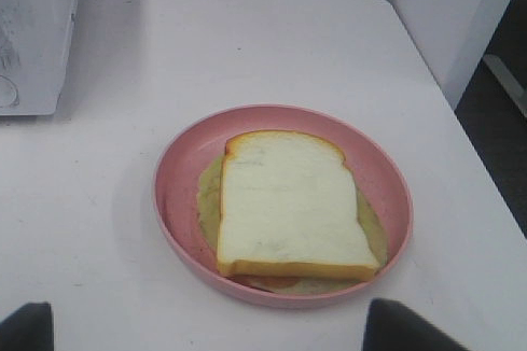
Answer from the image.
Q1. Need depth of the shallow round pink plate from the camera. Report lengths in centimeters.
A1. About 48.1 centimetres from the camera.

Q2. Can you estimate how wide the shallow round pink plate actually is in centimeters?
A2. Best guess: 20.5 centimetres.

